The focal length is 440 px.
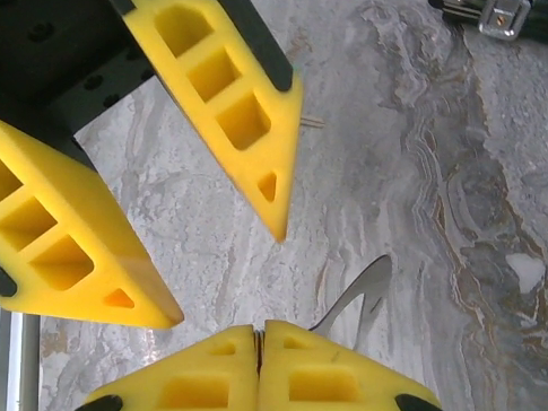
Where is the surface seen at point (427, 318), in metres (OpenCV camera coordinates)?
(0.083, 0.062, 0.247)

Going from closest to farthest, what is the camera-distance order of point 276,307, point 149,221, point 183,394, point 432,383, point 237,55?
point 183,394
point 237,55
point 432,383
point 276,307
point 149,221

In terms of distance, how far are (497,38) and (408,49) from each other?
6.1 cm

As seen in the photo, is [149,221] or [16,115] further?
[149,221]

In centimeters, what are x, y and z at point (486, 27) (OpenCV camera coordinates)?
(14.2, -11.9, 29.3)

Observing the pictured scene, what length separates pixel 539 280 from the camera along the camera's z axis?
246 mm

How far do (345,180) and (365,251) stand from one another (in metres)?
0.048

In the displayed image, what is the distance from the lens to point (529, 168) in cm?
27.0

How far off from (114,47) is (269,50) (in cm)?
5.7

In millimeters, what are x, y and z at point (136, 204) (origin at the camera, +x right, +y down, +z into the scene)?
(-95, 0, 302)

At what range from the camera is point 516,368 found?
0.232 meters

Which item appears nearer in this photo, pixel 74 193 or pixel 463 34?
pixel 74 193

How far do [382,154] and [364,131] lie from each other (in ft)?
0.068

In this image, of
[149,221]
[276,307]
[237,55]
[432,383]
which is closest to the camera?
[237,55]

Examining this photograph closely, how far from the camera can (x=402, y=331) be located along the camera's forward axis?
247mm

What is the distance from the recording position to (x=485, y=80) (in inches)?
11.72

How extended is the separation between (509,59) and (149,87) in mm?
262

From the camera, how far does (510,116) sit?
0.935 ft

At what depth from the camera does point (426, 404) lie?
6.3cm

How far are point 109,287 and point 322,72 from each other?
0.263m

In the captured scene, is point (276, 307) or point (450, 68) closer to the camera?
point (276, 307)

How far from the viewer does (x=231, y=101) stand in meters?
0.096

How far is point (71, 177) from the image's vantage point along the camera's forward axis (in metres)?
0.110
